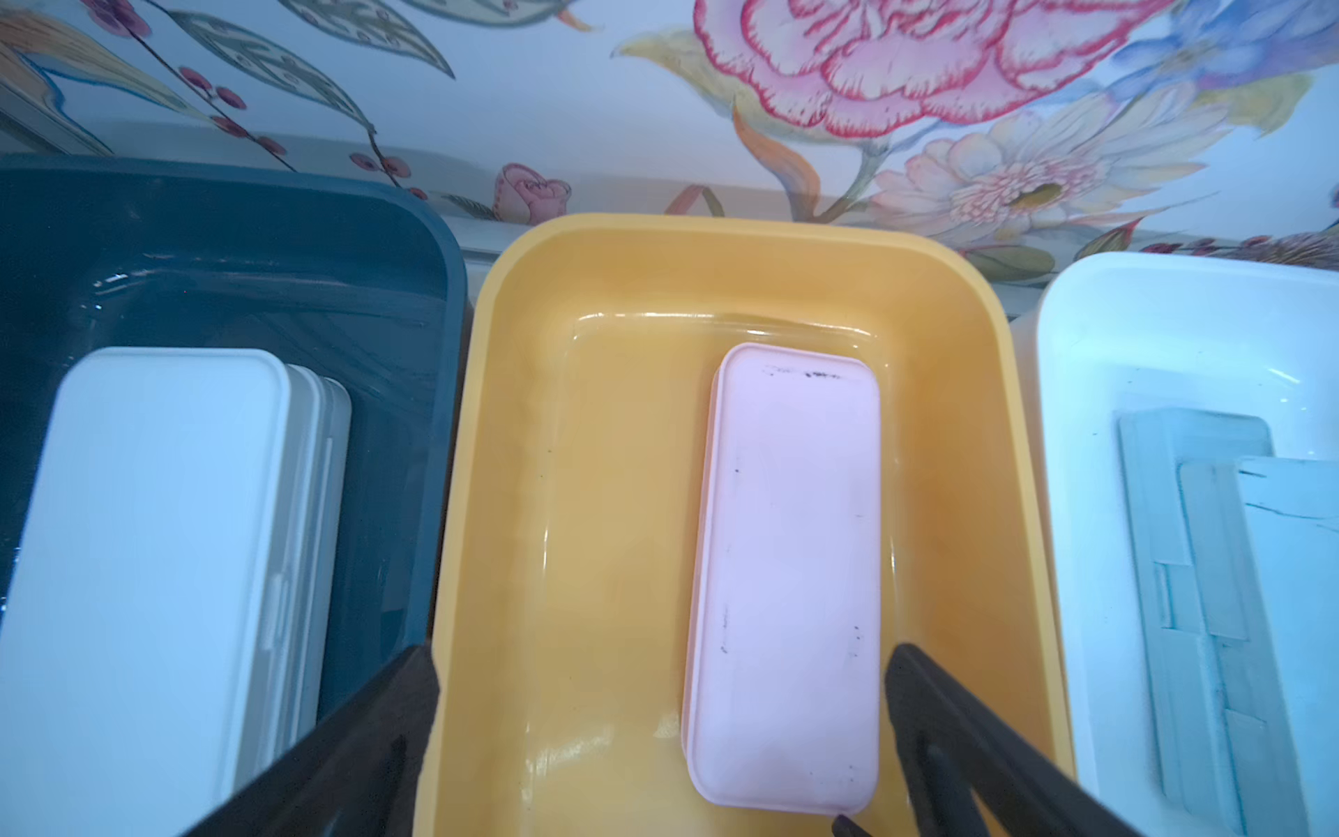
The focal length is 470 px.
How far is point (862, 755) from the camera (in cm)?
21.3
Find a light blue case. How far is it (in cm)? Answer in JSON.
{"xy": [1164, 437], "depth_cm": 26.2}
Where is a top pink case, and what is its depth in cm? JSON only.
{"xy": [783, 626], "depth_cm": 22.2}
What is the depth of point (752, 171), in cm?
24.6
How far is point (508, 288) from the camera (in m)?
0.216
